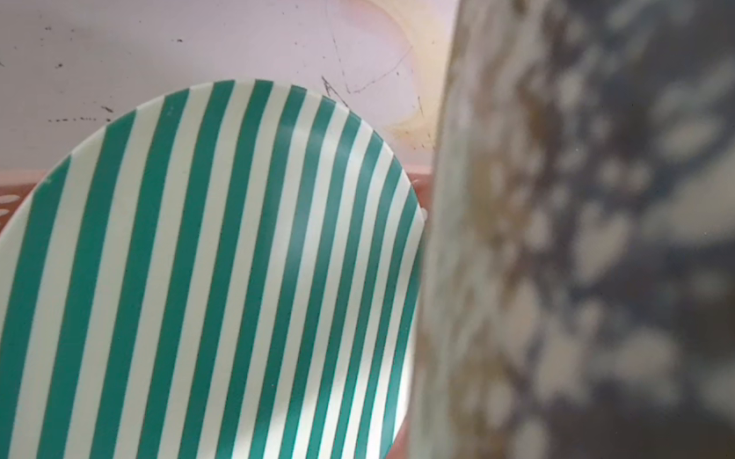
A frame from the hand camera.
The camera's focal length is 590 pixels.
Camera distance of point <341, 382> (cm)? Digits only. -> 35.2
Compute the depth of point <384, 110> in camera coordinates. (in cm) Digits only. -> 47.5
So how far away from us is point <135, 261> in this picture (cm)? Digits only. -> 26.2
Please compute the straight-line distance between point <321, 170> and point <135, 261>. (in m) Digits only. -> 0.099
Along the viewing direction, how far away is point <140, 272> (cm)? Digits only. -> 26.3
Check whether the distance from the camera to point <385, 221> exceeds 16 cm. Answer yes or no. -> yes
